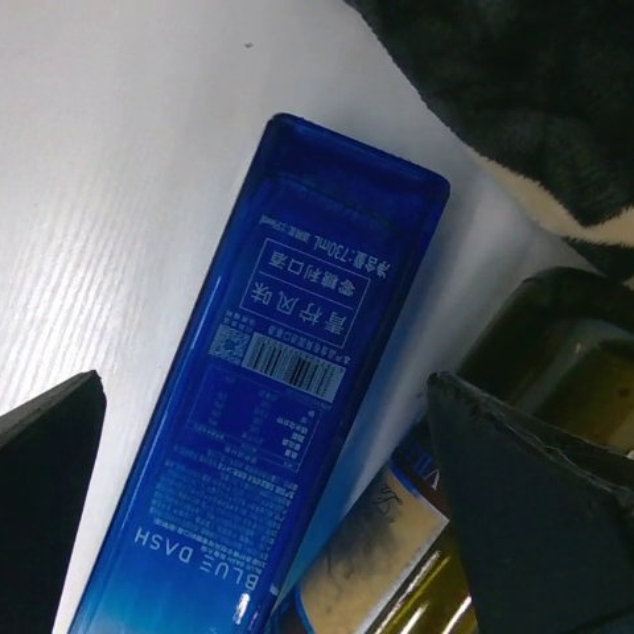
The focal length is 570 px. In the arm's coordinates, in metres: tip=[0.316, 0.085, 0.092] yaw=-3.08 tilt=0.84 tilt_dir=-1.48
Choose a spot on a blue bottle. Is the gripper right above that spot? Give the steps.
Blue bottle: pixel (293, 383)
Spot straight below the gripper: (267, 369)
Error right in the image ≈ 0.008 m
Error up in the image ≈ -0.004 m
Image right, in the arm's axes = (cos(yaw), sin(yaw)) = (cos(-3.08), sin(-3.08)) = (-0.998, -0.062)
Image up, in the arm's axes = (-sin(yaw), cos(yaw)) = (0.062, -0.998)
Move = error right × image right + error up × image up = 0.008 × (-0.998, -0.062) + (-0.004) × (0.062, -0.998) = (-0.008, 0.003) m
Goal = tip + move = (0.316, 0.085) + (-0.008, 0.003) = (0.308, 0.088) m
Length of the move = √((-0.008)² + 0.003²) = 0.009 m
Lined up (within 0.02 m)? 0.009 < 0.02, so yes
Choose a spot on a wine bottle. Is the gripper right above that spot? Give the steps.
Wine bottle: pixel (571, 383)
Spot straight below the gripper: (267, 369)
Error right in the image ≈ 0.090 m
Error up in the image ≈ -0.004 m
Image right, in the arm's axes = (cos(yaw), sin(yaw)) = (cos(-3.08), sin(-3.08)) = (-0.998, -0.062)
Image up, in the arm's axes = (-sin(yaw), cos(yaw)) = (0.062, -0.998)
Move = error right × image right + error up × image up = 0.090 × (-0.998, -0.062) + (-0.004) × (0.062, -0.998) = (-0.090, -0.002) m
Goal = tip + move = (0.316, 0.085) + (-0.090, -0.002) = (0.226, 0.083) m
Length of the move = √((-0.090)² + (-0.002)²) = 0.090 m
Lined up (within 0.02 m)? 0.090 ≥ 0.02, so no
